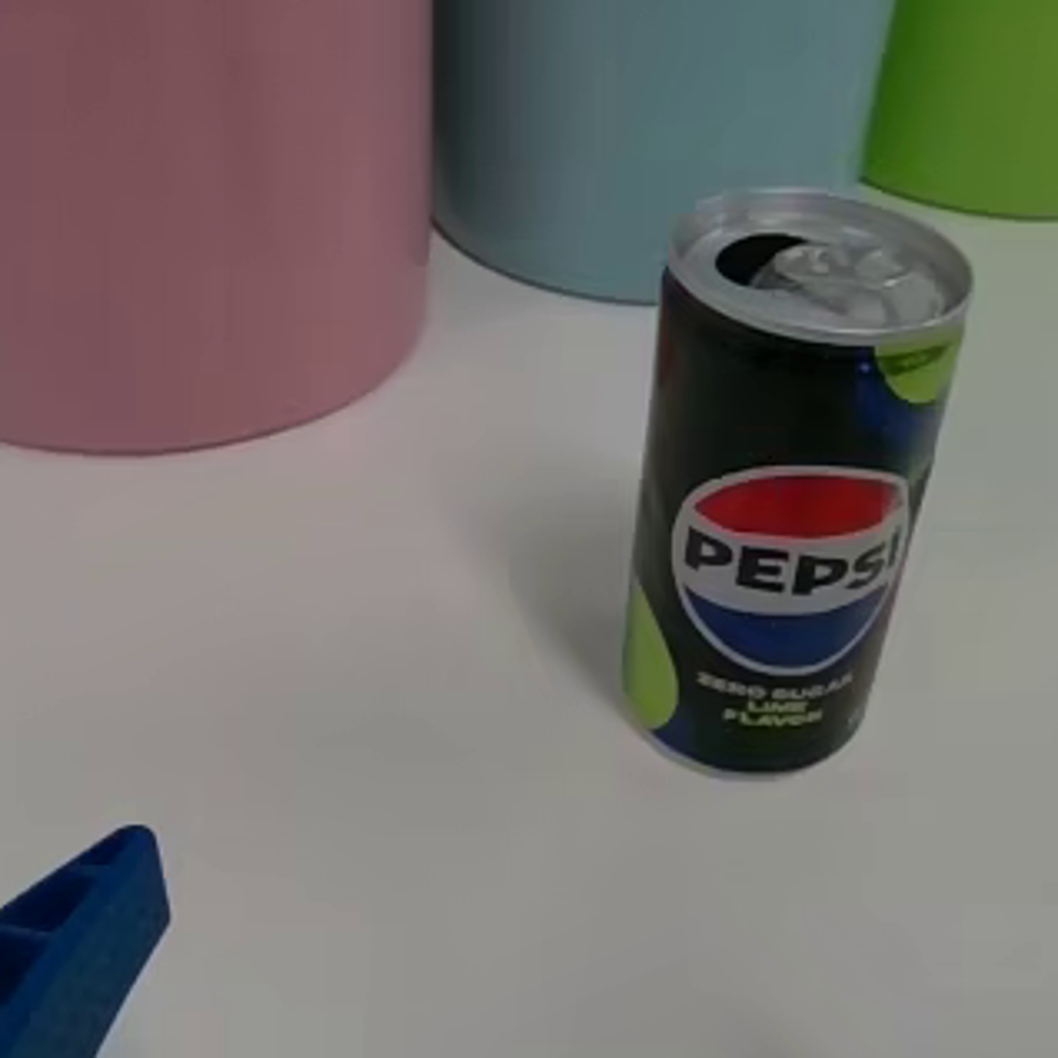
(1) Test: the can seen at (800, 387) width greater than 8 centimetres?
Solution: no
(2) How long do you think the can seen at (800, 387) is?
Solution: 11.3 centimetres
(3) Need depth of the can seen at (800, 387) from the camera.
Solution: 20.7 centimetres
